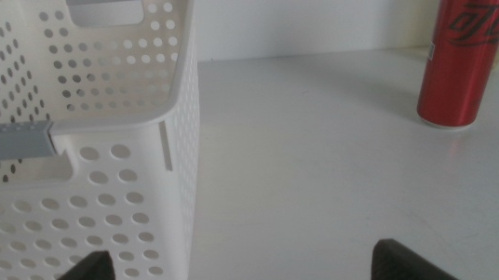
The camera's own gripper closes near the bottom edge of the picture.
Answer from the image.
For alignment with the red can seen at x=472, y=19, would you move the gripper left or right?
right
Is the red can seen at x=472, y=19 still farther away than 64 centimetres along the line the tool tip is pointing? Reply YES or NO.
NO
